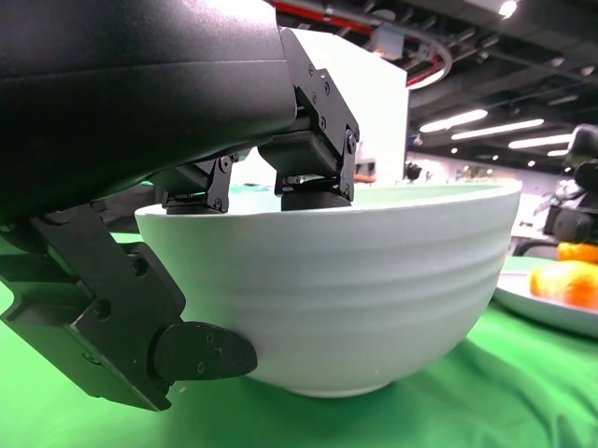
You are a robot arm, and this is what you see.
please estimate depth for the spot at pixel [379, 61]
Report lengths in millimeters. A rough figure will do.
2398 millimeters

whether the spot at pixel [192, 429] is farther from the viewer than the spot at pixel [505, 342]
no

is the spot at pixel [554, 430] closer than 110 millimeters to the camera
no

